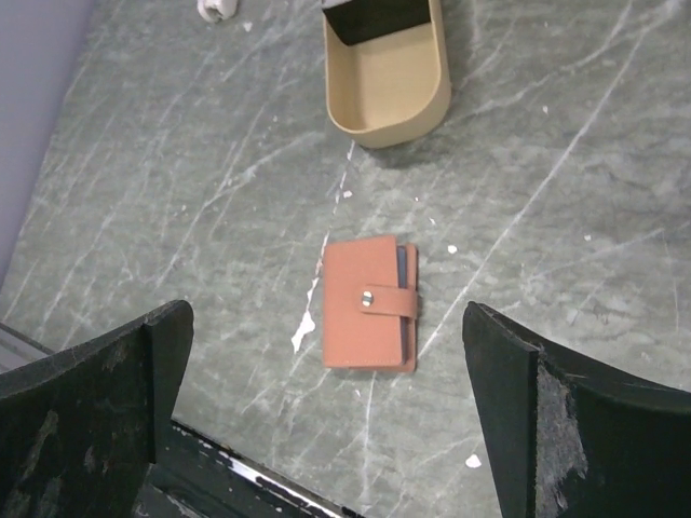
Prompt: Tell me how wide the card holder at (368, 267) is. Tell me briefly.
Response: About 8.0 cm, judging by the image.

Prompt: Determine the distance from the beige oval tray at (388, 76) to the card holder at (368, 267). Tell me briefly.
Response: Somewhere around 18.2 cm.

